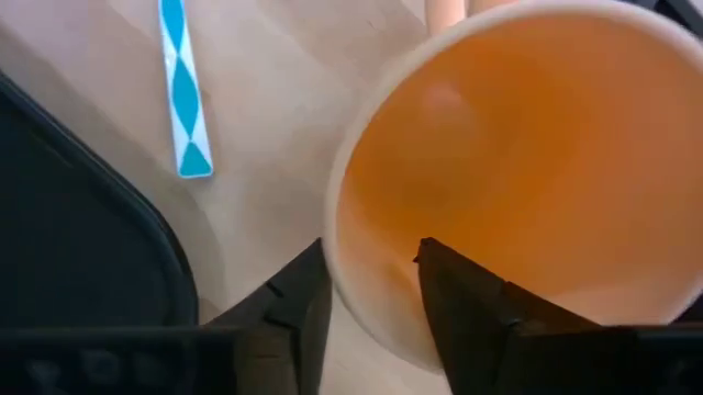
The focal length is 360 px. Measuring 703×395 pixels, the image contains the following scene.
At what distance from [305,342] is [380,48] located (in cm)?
13.5

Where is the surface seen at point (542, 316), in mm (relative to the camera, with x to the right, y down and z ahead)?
(34, 21, 63)

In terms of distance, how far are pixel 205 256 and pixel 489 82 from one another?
14.8cm

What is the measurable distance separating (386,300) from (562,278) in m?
0.060

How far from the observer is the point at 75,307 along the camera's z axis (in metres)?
0.170

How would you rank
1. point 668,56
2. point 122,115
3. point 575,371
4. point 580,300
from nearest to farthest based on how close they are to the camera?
point 575,371, point 668,56, point 580,300, point 122,115

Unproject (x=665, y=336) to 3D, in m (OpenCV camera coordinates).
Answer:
(0.032, 0.014, 0.036)

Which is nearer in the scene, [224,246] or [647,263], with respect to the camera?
[647,263]

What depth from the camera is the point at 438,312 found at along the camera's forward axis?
0.296 feet

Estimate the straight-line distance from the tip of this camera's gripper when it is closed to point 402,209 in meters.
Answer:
0.061

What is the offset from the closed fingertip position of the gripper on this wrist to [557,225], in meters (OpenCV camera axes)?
(0.064, -0.008, 0.018)

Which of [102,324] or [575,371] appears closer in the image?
[575,371]

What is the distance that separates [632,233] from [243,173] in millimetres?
148

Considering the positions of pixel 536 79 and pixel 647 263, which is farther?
pixel 536 79

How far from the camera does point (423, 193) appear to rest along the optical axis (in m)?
0.167

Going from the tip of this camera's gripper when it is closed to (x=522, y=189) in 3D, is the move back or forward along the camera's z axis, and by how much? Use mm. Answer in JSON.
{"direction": "forward", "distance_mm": 37}

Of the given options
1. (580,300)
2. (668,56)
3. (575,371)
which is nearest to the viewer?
(575,371)

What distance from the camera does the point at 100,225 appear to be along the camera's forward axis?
165mm

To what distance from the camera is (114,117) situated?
6.30 inches

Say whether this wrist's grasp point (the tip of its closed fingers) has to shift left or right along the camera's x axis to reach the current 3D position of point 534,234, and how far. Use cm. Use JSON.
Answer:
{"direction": "right", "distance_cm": 5.8}

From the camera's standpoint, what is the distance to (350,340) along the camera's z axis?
0.178 meters

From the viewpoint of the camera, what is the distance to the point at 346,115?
0.163m

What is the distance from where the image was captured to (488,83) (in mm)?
146

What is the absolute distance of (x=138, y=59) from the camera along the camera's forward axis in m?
0.157

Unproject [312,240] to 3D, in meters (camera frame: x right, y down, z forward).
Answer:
(-0.018, 0.021, 0.170)

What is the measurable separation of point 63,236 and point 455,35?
0.188 meters
